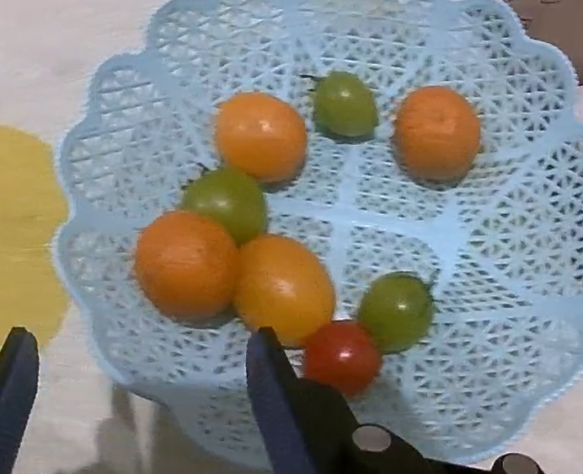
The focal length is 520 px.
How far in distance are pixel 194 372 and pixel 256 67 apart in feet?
0.469

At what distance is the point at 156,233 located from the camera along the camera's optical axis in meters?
0.167

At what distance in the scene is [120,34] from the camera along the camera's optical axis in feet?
0.893

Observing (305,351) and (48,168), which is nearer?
(305,351)

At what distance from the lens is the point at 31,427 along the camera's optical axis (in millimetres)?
188

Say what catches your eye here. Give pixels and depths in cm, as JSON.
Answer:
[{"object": "orange fruits", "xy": [232, 275], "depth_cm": 17.1}, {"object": "light blue lattice basket", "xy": [523, 376], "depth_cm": 15.7}, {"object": "green tomato", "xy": [226, 203], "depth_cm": 19.2}]

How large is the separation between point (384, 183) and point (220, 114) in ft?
0.255

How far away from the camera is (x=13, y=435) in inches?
3.34

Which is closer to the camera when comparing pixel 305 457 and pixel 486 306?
pixel 305 457

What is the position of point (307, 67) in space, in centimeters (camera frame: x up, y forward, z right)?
(8.0, 24.0, 1.0)

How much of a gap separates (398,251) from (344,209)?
1.17 inches

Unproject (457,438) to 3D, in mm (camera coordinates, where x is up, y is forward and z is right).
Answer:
(-60, 145, 54)

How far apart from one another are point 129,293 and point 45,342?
6.2 centimetres

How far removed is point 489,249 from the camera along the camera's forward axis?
0.208 metres

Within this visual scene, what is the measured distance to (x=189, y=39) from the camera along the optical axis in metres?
0.216

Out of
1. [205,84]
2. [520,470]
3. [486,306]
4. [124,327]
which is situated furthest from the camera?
[205,84]

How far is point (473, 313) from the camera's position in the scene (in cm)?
19.5

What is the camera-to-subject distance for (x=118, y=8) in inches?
11.01
